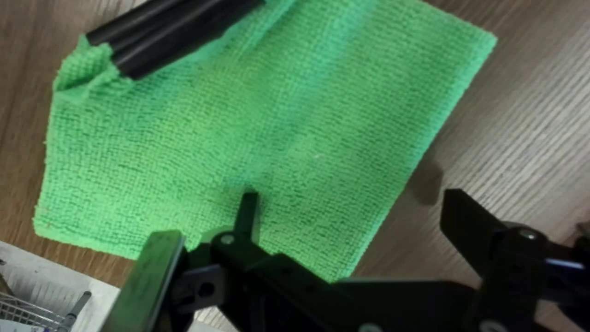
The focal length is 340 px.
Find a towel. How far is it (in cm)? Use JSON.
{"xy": [277, 138], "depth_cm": 14.9}
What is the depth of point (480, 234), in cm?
13.0
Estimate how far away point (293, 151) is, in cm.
15.1
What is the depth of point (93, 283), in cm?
108.4
